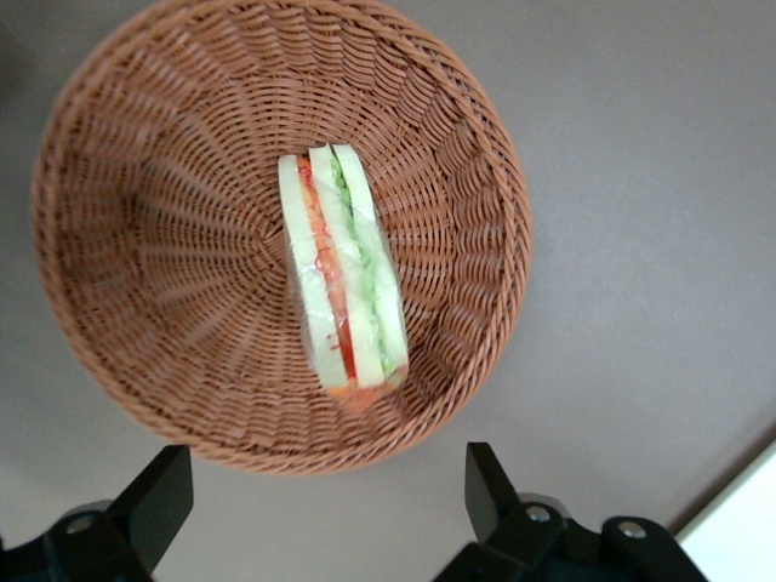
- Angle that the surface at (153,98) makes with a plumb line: 29 degrees
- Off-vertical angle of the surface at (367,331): 65 degrees
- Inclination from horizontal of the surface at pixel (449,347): 63 degrees
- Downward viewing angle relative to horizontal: 78 degrees
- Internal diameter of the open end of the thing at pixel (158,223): 0.275 meters
